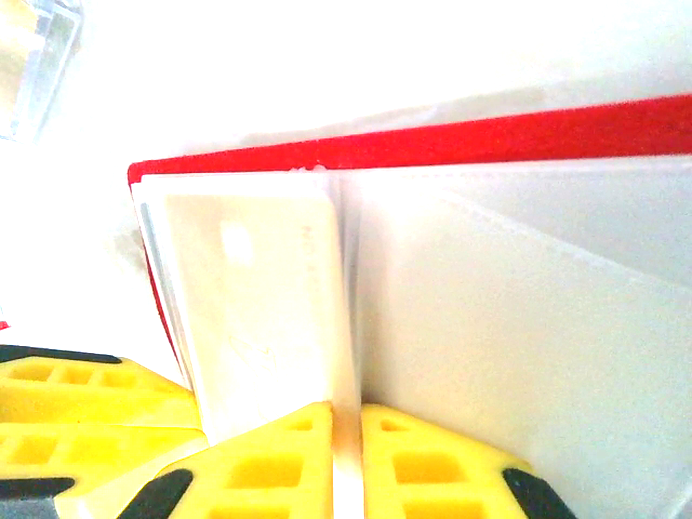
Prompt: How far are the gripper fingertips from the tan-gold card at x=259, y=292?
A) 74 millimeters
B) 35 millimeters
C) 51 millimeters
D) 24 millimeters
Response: B)

